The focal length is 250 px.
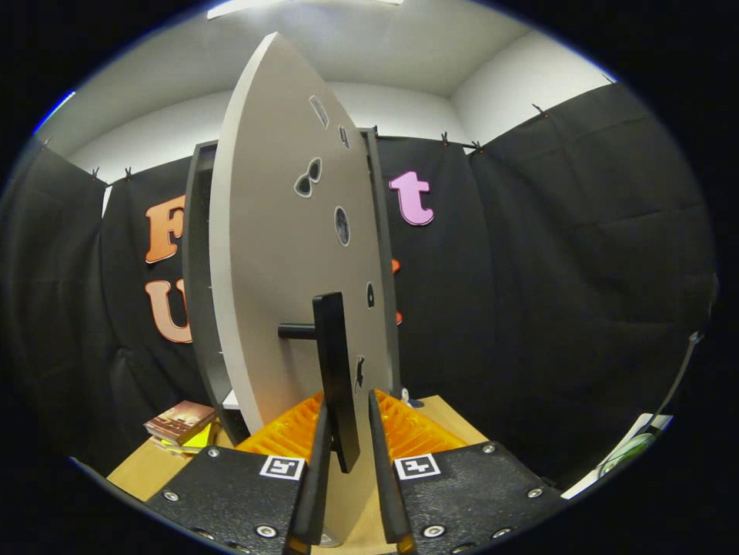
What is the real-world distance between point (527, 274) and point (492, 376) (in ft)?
1.86

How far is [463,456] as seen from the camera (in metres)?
0.06

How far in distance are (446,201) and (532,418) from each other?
3.828ft

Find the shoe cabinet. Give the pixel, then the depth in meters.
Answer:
(204, 308), 0.415 meters

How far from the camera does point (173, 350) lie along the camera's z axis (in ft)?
2.50

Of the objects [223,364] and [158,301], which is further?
[158,301]

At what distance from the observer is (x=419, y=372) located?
0.97 m

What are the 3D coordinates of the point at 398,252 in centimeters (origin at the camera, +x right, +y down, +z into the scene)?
(11.4, -11.3, 98.3)

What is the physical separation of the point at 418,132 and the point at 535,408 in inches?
68.19

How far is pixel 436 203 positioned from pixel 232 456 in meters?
1.10

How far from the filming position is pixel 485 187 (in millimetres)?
1055

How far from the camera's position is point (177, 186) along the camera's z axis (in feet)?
2.52

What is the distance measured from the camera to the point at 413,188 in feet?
3.28

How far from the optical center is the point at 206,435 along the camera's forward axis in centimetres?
50.1

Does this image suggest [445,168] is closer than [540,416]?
No

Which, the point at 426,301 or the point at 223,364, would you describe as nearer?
the point at 223,364

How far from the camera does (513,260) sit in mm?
956

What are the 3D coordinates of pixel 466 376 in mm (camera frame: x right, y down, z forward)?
(441, 501, 993)

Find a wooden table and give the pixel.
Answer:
(150, 466)
